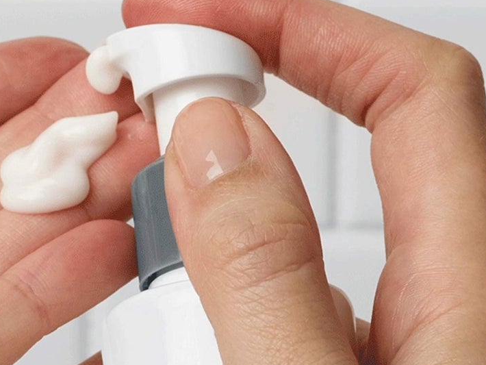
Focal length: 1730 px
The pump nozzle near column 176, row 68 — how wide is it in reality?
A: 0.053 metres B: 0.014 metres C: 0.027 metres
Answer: C: 0.027 metres
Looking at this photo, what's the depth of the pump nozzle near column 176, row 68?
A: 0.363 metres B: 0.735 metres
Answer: A: 0.363 metres
